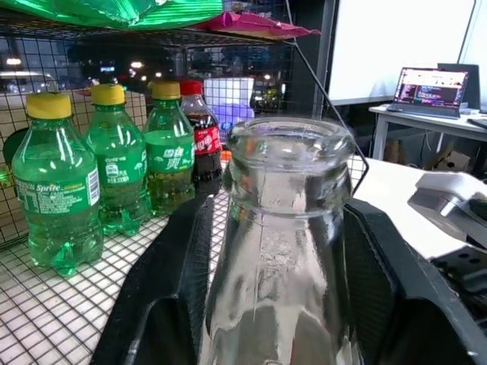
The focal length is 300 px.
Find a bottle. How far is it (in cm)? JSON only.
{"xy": [55, 169], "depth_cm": 24.2}
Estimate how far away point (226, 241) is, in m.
0.087
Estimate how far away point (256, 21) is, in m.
0.246
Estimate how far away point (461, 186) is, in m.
0.159
